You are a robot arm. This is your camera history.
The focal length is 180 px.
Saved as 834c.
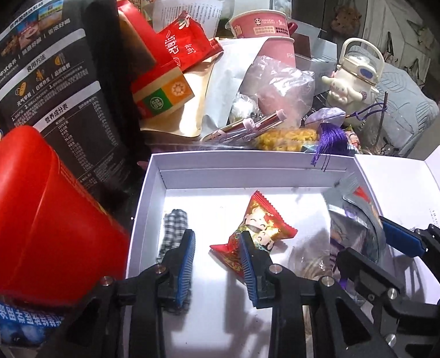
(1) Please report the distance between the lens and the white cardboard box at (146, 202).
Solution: 139 mm
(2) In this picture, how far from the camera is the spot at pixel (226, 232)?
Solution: 167 mm
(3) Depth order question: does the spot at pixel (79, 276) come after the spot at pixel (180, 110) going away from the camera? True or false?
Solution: False
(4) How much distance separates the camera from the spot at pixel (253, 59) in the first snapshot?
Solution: 161 mm
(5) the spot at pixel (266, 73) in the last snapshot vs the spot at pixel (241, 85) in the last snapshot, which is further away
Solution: The spot at pixel (241, 85) in the last snapshot
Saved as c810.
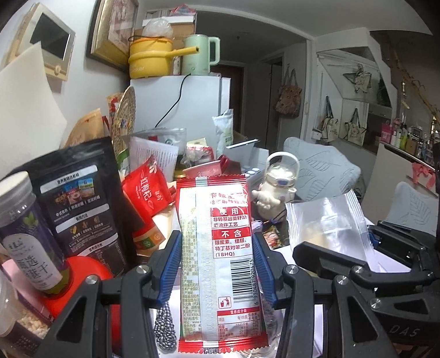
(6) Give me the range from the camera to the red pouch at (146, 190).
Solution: 369 mm
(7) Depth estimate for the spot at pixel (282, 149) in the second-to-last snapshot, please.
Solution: 182 mm
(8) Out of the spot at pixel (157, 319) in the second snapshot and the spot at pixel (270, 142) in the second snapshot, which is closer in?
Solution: The spot at pixel (157, 319) in the second snapshot
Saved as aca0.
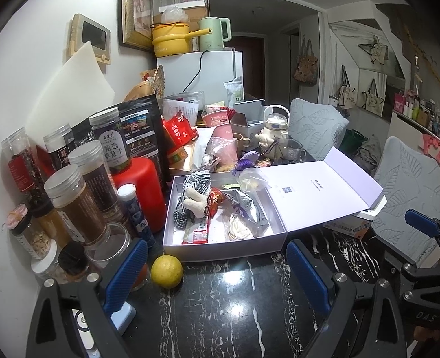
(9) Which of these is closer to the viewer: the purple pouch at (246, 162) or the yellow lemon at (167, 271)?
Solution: The yellow lemon
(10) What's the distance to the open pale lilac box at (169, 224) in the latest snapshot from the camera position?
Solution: 345 mm
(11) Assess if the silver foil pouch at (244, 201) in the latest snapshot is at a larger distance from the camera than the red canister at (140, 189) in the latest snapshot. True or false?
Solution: True
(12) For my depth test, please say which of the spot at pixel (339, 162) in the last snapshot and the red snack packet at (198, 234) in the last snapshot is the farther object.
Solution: The spot at pixel (339, 162) in the last snapshot
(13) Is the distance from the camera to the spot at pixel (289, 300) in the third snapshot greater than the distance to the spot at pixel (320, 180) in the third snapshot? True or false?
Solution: False
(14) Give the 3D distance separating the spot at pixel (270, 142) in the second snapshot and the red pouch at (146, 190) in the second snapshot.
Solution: 2894 mm
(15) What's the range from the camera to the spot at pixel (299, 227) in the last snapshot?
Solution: 293 mm
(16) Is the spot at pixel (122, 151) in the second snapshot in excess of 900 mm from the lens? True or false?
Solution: False
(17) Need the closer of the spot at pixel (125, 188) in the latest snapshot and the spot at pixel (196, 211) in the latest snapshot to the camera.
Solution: The spot at pixel (125, 188) in the latest snapshot
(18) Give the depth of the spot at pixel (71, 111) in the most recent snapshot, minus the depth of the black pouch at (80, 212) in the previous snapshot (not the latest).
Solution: 123 mm
